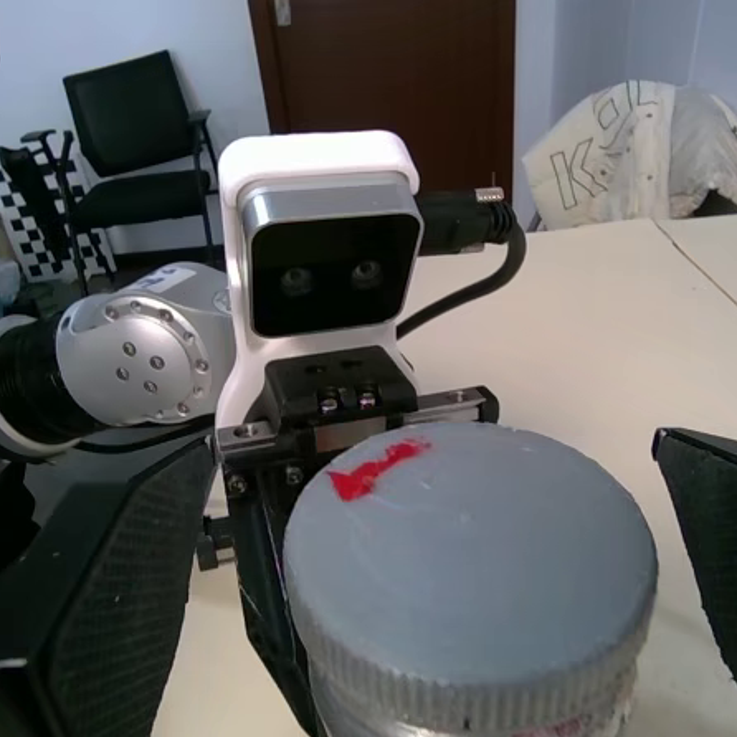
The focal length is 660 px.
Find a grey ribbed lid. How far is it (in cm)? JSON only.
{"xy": [471, 595], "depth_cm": 7.6}
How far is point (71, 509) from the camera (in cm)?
7.2
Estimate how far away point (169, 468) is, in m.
0.086
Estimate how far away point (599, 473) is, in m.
0.092
